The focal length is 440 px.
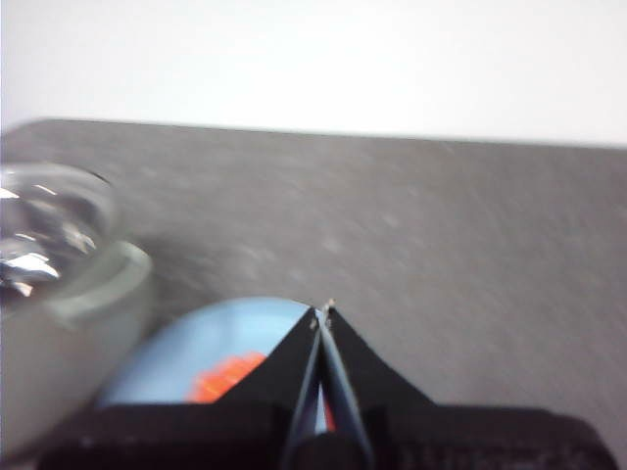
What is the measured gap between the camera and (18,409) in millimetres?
284

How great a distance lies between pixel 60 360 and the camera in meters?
0.30

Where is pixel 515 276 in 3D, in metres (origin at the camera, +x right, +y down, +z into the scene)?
(0.199, 0.044, 0.455)

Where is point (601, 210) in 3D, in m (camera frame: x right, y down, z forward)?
(0.340, -0.029, 0.540)

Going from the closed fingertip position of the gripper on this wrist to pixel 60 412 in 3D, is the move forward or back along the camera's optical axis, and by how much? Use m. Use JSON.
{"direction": "forward", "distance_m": 0.176}

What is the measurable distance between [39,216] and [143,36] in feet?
1.70

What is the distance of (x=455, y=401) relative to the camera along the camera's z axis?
34.6 cm

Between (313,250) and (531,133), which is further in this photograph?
(531,133)

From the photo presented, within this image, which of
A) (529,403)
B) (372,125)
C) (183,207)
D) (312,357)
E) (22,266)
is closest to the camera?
(312,357)

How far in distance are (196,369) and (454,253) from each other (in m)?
0.29

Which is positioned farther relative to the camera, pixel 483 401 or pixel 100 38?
pixel 100 38

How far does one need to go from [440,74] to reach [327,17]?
7.91 inches

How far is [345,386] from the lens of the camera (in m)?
0.09

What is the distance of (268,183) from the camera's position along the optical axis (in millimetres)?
649

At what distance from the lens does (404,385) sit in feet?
0.28

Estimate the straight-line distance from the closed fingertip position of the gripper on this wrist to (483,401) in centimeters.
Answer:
26.6

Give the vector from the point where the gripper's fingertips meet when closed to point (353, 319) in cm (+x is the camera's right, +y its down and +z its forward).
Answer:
(3.1, 5.6, 28.8)

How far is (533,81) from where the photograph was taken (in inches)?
26.51

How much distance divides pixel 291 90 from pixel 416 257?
0.44 m

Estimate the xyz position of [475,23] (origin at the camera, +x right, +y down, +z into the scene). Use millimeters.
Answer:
(226, -308, 652)

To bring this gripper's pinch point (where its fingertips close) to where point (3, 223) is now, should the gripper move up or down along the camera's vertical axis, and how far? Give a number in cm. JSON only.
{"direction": "up", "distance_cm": 3.5}

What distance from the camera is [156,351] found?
0.38m

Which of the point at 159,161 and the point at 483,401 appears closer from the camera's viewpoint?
the point at 483,401

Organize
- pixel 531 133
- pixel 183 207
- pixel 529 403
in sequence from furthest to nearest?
pixel 531 133, pixel 183 207, pixel 529 403

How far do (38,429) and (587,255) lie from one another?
1.706ft

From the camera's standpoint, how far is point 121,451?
0.05 metres

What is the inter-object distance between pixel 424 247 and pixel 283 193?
0.727 ft
